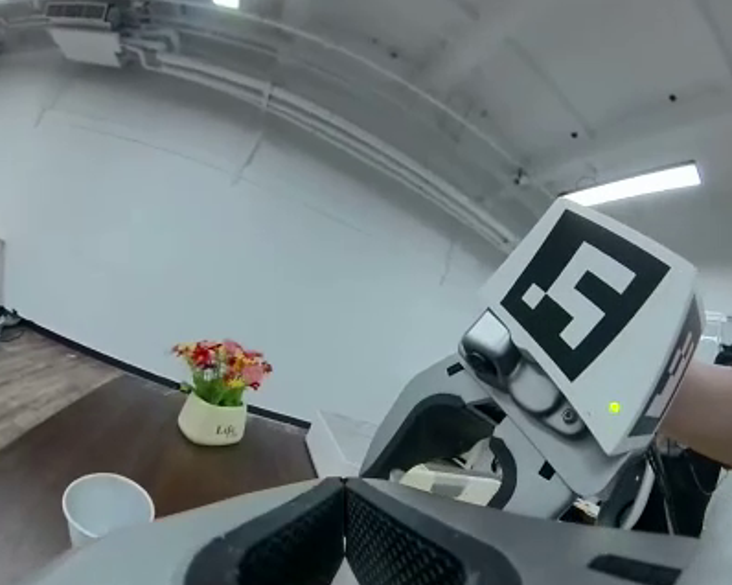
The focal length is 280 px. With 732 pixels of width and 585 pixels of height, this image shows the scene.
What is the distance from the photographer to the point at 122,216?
6.780 feet

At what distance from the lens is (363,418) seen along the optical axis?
280.4cm

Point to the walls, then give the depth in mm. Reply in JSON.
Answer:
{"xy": [175, 243], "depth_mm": 2256}

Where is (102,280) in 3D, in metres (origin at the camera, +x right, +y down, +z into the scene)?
(-2.425, -0.219, 1.957)

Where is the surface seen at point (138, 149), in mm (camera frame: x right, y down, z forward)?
(-2167, -1519, 2149)

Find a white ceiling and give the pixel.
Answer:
(396,41)

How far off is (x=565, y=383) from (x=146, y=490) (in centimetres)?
42.8

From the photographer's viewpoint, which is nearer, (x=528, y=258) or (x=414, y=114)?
(x=528, y=258)

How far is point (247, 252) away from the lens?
2501mm

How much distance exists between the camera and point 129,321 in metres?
2.038

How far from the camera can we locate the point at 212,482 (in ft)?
1.006

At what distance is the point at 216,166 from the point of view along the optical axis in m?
2.443

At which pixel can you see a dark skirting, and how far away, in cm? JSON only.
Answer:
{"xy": [102, 357], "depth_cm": 188.4}

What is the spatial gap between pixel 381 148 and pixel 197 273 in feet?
6.625

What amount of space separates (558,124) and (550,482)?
3550mm

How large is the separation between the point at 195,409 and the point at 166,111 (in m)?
3.309

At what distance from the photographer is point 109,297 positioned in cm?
197.7

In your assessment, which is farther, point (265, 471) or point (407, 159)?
point (407, 159)

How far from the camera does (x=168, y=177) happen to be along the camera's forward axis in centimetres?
226.0

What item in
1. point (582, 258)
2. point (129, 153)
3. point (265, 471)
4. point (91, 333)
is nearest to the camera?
point (582, 258)
